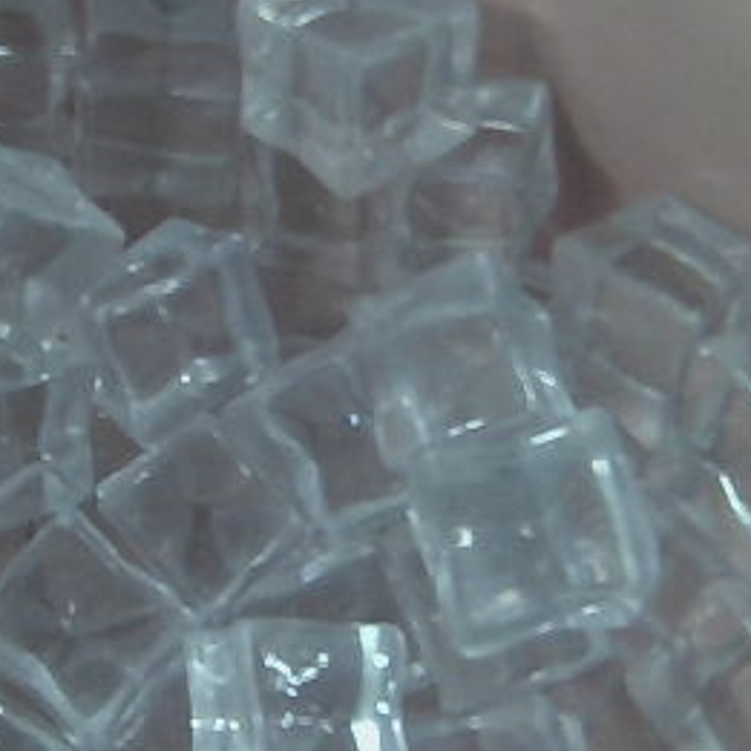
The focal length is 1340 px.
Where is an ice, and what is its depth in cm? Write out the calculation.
Location: (358, 50)
Endpoints: (243, 74), (470, 74)
Apparent size = 470 - 243 = 227 px
True size ≈ 2.9 cm
Distance = focal length * true size / apparent size = 1340 * 2.9 / 227 = 17.1 cm
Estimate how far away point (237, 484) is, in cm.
17.6
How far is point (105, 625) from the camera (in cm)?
17.5
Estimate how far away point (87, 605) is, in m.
0.175
